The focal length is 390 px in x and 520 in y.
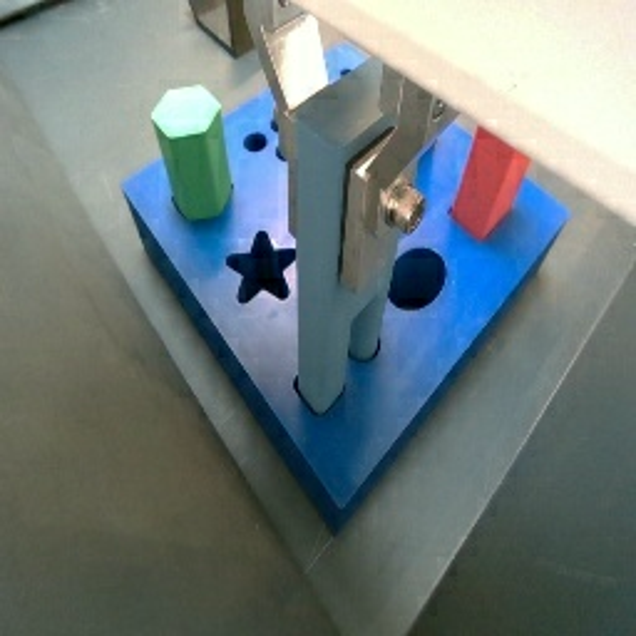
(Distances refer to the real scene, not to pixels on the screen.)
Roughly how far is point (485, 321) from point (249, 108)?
22.1 cm

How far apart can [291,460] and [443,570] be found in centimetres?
9.5

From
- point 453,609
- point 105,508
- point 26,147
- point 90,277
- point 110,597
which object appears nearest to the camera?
point 110,597

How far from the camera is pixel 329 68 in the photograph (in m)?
0.345

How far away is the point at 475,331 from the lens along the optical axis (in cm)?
22.3

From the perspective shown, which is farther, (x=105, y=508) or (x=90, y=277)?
(x=90, y=277)

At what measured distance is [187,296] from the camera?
25.4cm

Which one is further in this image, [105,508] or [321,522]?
[321,522]

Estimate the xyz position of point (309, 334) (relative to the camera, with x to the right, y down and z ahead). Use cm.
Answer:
(-0.1, 0.5, 17.8)

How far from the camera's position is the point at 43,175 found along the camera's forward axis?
0.316 metres

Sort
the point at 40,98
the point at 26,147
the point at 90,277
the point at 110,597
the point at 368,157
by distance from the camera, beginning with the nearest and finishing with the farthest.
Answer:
the point at 368,157 → the point at 110,597 → the point at 90,277 → the point at 26,147 → the point at 40,98

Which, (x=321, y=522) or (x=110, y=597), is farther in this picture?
(x=321, y=522)

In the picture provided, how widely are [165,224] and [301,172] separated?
163 mm

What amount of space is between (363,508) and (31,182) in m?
0.301

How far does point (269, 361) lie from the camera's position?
0.704 feet

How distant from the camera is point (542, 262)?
1.024 ft

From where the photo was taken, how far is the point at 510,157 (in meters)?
0.216

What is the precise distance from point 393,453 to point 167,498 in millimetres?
119

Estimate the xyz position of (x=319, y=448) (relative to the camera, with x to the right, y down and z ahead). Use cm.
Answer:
(0.4, 4.8, 19.3)

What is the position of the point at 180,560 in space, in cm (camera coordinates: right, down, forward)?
(-5.5, 7.6, 16.3)

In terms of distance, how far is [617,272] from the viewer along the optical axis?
0.307m

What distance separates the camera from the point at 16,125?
347 mm

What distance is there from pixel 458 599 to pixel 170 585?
14.6 cm
